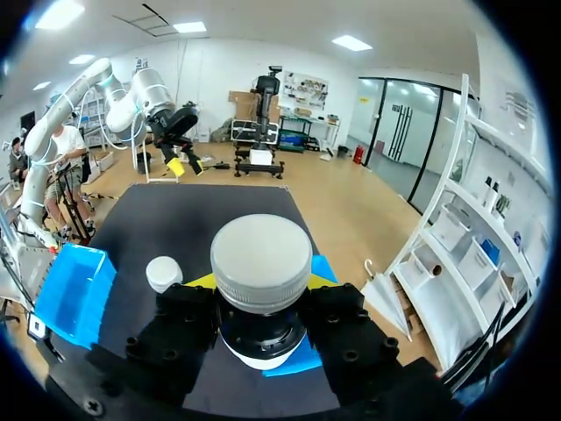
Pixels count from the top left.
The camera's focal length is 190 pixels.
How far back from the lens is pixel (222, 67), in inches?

120.9in from the camera.

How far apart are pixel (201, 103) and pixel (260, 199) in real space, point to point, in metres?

It's about 3.810m.

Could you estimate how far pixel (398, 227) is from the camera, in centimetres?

It's about 201.3cm away.

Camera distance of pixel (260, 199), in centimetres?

Around 68.4cm.

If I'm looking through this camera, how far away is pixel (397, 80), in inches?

97.9in or so.

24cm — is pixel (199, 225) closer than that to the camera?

No.

